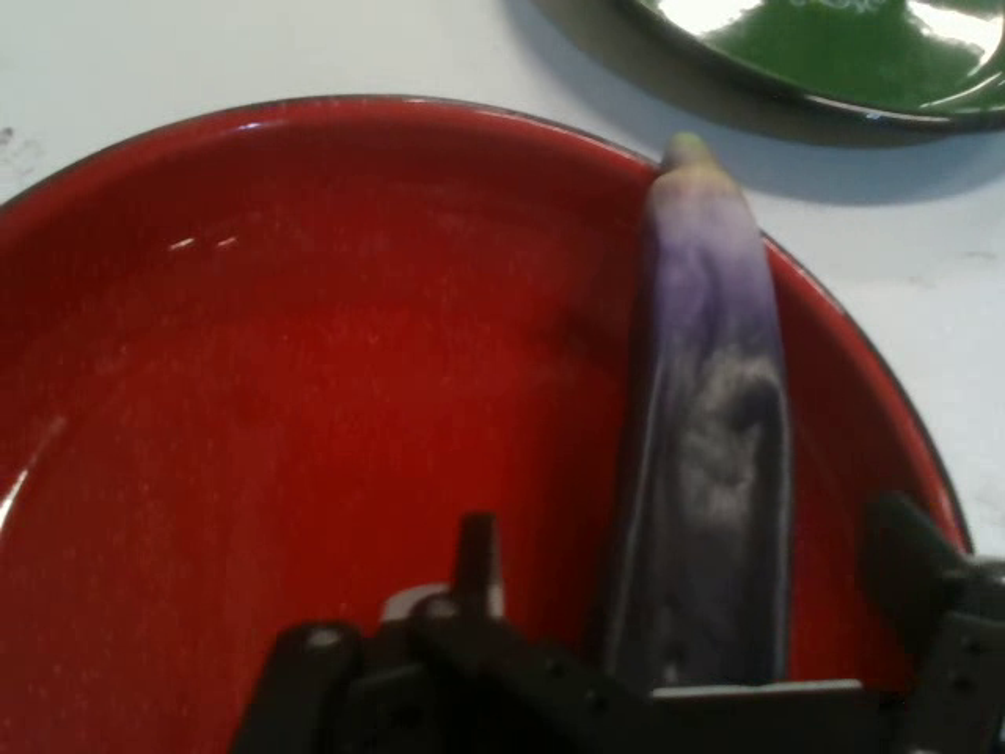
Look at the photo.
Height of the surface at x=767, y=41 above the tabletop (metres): 0.00
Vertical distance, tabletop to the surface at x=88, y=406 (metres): 0.00
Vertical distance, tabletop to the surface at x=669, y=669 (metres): 0.05
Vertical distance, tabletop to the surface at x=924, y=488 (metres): 0.03
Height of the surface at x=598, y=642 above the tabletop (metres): 0.04
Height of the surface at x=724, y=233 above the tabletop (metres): 0.05
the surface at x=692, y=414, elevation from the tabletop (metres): 0.05
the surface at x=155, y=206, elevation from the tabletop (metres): 0.02
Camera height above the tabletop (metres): 0.22
